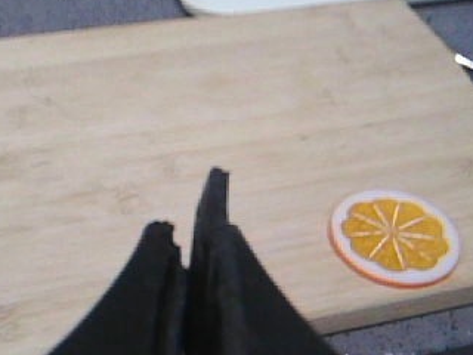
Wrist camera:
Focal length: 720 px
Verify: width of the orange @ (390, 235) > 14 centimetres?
No

